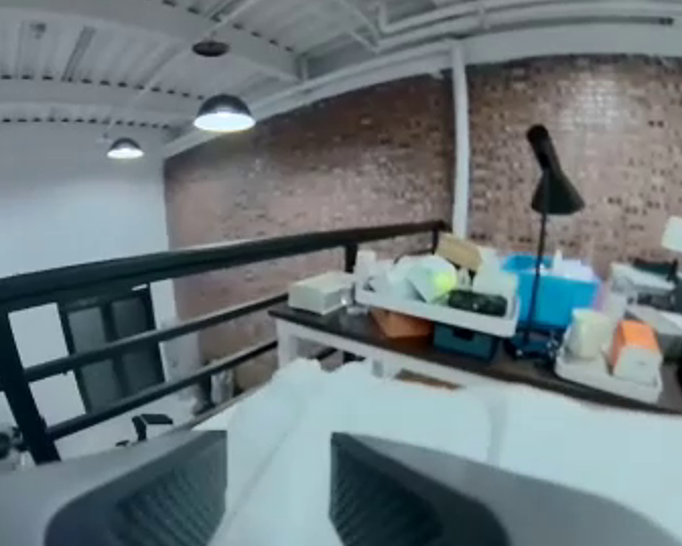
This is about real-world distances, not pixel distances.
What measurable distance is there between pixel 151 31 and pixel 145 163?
4010 mm

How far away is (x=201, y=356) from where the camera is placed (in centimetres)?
552.1

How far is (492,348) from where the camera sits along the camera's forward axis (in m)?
0.65

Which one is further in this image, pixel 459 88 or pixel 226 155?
pixel 226 155

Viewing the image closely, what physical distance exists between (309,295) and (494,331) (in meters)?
0.54

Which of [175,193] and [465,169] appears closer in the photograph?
[465,169]

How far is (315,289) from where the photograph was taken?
3.099ft

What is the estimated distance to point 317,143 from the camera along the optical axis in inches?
133.95

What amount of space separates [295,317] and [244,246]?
0.28m

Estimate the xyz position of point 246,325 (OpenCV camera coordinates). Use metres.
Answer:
(-1.452, 0.824, 4.533)

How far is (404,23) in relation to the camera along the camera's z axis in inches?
83.49

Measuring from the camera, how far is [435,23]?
2.13m

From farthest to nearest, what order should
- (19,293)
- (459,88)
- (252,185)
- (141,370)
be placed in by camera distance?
(141,370), (252,185), (459,88), (19,293)

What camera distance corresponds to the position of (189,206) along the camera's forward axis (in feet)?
16.51

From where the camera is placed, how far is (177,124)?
5.09 metres

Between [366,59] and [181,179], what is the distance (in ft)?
12.92

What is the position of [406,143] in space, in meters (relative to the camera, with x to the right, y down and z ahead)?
(0.655, -1.235, 2.864)

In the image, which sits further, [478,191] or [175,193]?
[175,193]

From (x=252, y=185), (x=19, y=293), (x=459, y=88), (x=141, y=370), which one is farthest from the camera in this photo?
(x=141, y=370)

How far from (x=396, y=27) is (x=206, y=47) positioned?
1533mm

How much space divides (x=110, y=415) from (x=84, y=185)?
554.9 cm

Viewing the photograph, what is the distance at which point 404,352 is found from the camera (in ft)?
2.42

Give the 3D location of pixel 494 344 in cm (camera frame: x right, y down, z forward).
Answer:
(34.5, 15.3, 66.1)
